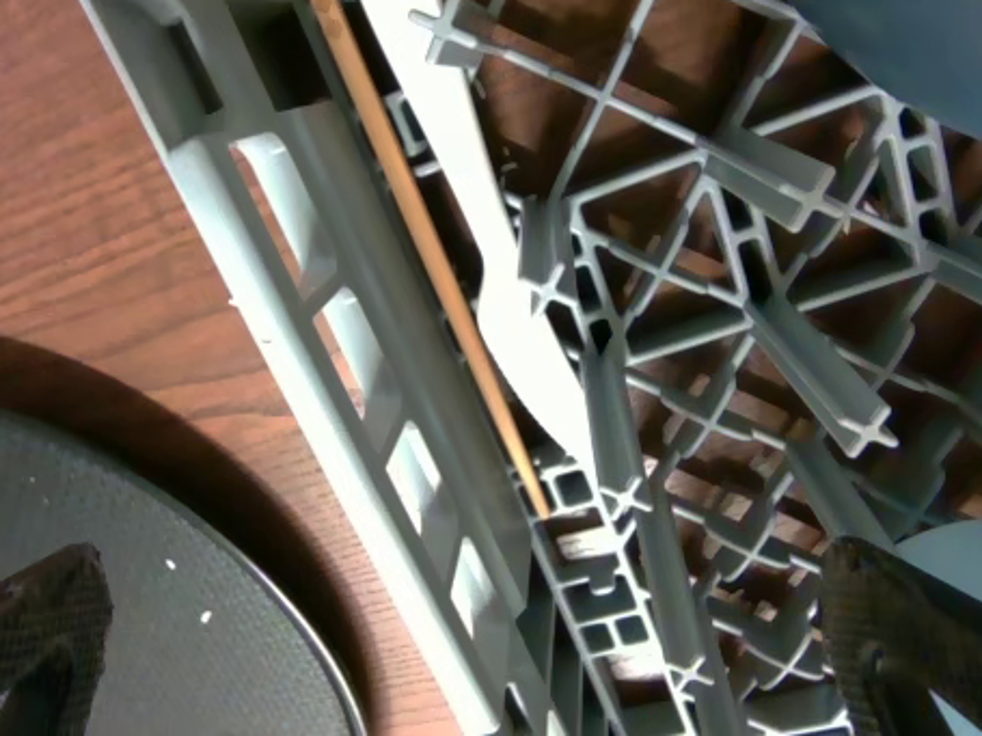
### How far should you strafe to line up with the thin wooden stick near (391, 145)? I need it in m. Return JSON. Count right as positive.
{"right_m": -0.022}

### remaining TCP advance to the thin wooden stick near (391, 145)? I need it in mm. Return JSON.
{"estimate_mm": 137}

